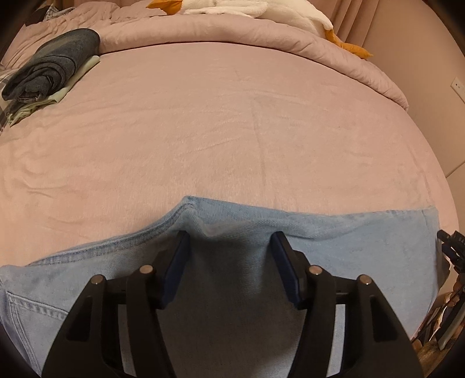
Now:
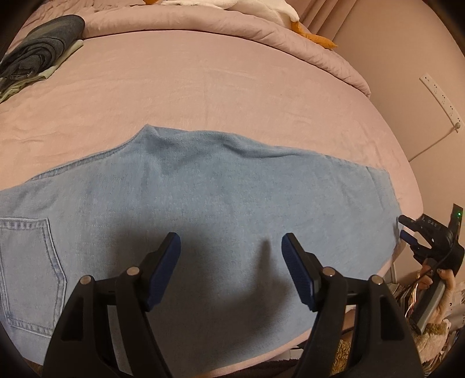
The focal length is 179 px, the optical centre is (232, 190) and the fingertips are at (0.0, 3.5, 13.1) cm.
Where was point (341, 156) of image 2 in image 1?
[402, 204]
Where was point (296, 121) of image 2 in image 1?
[360, 164]
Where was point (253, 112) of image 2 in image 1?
[316, 157]
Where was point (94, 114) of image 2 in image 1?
[111, 163]
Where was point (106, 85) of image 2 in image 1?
[125, 118]
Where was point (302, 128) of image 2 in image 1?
[366, 173]
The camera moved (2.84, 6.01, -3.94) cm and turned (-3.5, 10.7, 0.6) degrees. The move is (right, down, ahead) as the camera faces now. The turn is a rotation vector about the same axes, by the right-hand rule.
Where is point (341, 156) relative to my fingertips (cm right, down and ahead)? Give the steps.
In image 1: (402, 204)
Lens distortion: too large to triangulate
Estimated depth ≈ 25.6 cm
Right of the camera ≈ 18.3 cm
Down from the camera ≈ -5.6 cm
Offset = (right, down, depth) - fingertips = (18.3, -5.6, 25.6) - (0.0, 3.5, 13.1) = (18.3, -9.1, 12.5) cm
Would the fingertips close on that exact spot? no
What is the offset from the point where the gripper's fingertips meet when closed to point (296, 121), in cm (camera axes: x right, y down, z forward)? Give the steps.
In image 1: (360, 164)
Lens distortion: too large to triangulate
Estimated depth ≈ 25.6 cm
Right of the camera ≈ 10.2 cm
Down from the camera ≈ -11.0 cm
Offset = (right, down, depth) - fingertips = (10.2, -11.0, 25.6) - (0.0, 3.5, 13.1) = (10.2, -14.5, 12.5) cm
Would the fingertips close on that exact spot? no
